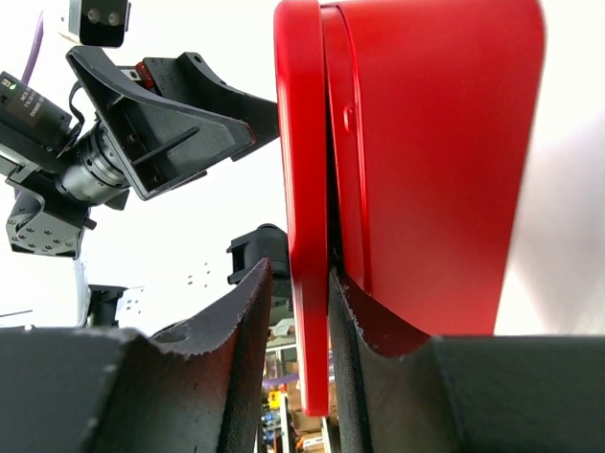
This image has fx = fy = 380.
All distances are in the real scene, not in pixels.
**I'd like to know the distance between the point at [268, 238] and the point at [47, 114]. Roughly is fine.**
Just about 27 centimetres.

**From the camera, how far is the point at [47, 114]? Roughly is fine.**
Somewhere near 29 centimetres.

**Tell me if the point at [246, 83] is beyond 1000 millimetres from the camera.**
no

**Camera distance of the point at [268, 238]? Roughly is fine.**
Somewhere near 49 centimetres.

